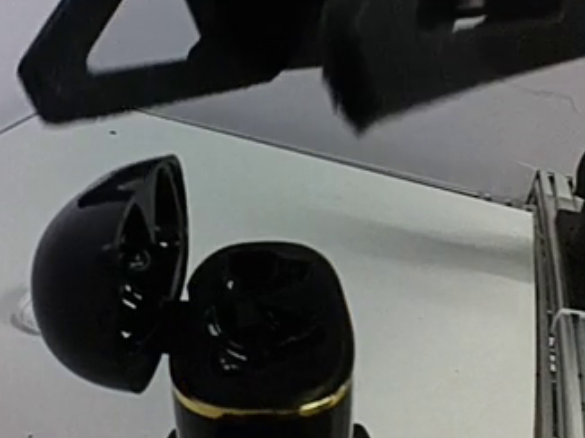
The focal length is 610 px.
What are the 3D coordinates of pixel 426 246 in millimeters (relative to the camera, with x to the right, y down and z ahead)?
(147, 32, 666)

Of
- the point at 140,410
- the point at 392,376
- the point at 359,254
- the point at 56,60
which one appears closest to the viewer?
the point at 56,60

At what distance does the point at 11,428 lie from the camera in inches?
15.31

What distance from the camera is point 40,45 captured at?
0.111 m

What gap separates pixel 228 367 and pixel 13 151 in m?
0.768

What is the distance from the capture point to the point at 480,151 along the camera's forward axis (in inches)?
32.22

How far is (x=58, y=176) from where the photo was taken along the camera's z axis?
69.8cm

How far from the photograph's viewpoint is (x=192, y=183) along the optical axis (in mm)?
729

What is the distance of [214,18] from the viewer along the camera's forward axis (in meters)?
0.154

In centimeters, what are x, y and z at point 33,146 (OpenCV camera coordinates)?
(-34.3, -9.0, 75.5)

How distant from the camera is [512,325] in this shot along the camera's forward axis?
0.563 m

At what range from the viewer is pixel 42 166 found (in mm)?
714

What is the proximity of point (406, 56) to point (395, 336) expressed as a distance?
480 mm

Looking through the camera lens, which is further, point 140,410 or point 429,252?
point 429,252

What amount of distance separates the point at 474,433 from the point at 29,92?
43.0 cm

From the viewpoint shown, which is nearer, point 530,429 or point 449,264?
point 530,429

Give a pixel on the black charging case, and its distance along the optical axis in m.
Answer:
(259, 383), 0.062 m

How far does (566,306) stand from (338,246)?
0.247m
